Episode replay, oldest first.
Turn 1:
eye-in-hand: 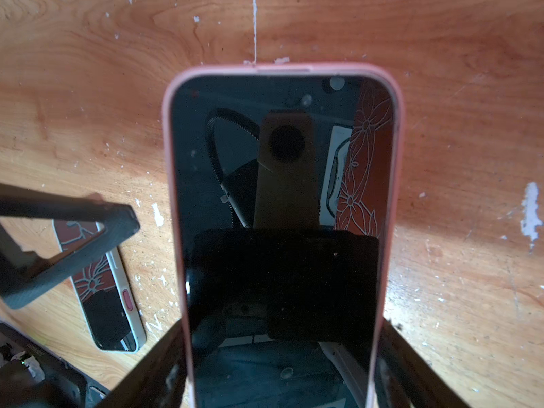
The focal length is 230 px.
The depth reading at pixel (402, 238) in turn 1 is 5.4 inches.
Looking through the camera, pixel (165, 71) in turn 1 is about 7.0 inches away.
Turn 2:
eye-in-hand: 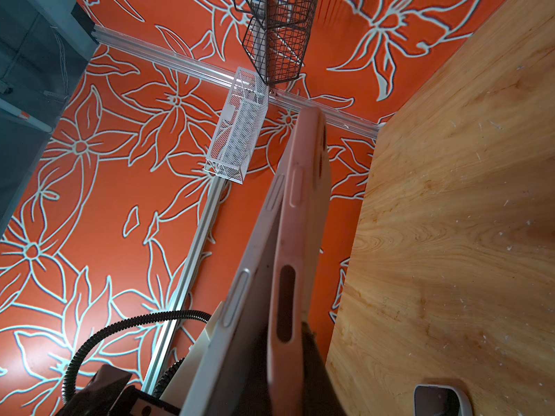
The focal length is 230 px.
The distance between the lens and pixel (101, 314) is 25.5 inches.
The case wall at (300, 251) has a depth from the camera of 3.0 inches.
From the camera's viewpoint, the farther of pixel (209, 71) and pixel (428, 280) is pixel (209, 71).
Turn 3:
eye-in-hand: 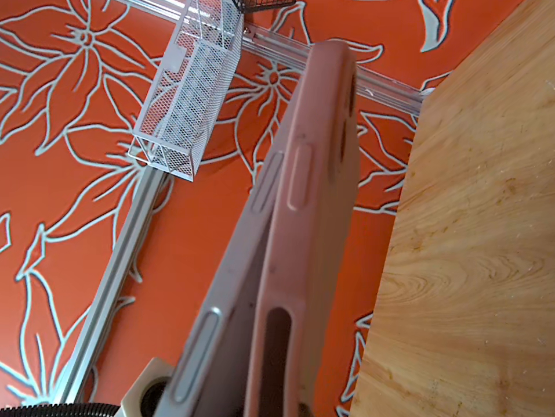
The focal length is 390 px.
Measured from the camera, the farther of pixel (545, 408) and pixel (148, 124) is pixel (148, 124).
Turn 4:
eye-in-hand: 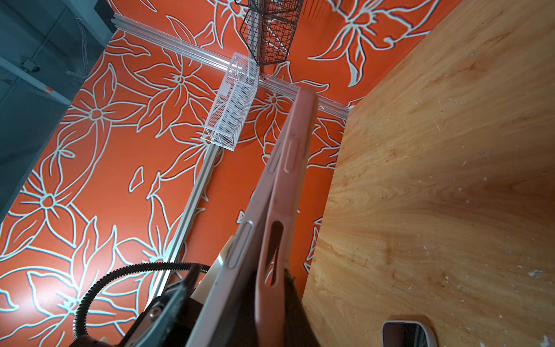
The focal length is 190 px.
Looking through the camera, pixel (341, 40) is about 20.6 inches away.
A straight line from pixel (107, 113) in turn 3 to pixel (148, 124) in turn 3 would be 8.2 inches long.
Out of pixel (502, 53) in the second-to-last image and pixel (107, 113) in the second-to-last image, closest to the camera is pixel (502, 53) in the second-to-last image.
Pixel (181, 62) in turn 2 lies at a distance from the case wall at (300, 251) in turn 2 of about 34.0 inches.
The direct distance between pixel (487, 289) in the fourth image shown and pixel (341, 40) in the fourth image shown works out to 21.5 inches.
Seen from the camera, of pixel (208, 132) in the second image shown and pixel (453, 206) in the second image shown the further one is pixel (208, 132) in the second image shown.
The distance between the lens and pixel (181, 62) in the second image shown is 29.4 inches.
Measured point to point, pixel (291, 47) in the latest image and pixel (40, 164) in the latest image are 34.1 inches apart.
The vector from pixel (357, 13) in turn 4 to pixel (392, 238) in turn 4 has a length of 18.3 inches.
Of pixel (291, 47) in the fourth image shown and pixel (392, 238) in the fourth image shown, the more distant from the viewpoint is pixel (291, 47) in the fourth image shown.
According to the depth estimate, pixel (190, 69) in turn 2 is 29.5 inches from the camera.
